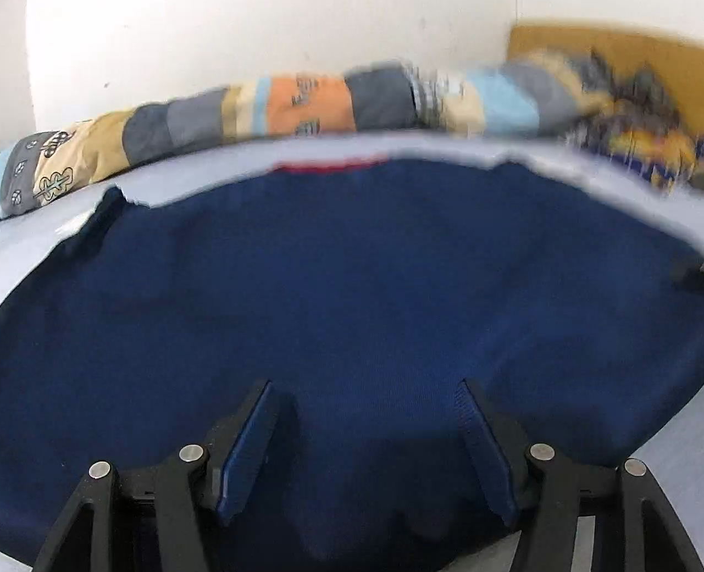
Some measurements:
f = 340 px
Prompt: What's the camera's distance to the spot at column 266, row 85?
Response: 59.8 centimeters

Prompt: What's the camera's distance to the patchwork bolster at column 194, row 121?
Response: 55.3 centimeters

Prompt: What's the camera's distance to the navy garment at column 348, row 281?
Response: 18.1 centimeters

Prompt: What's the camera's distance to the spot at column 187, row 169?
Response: 51.8 centimeters

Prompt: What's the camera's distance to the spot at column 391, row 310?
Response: 16.4 centimeters

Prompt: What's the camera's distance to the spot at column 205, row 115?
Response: 55.5 centimeters

